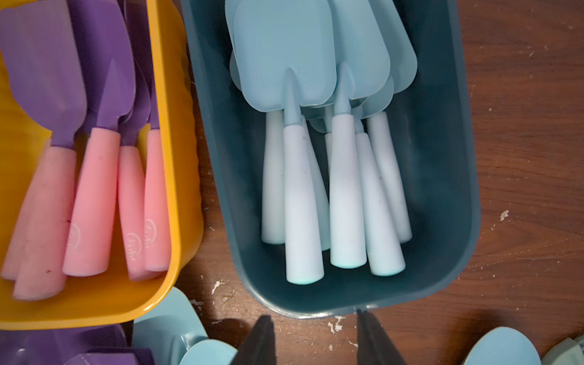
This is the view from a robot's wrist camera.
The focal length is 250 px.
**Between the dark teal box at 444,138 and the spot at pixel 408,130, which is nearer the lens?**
dark teal box at 444,138

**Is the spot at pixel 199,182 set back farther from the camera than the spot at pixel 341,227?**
Yes

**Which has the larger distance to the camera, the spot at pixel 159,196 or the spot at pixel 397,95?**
spot at pixel 397,95

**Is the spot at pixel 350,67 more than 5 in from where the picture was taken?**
Yes

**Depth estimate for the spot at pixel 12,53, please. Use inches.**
7.8

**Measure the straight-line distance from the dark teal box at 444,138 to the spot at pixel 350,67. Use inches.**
3.4

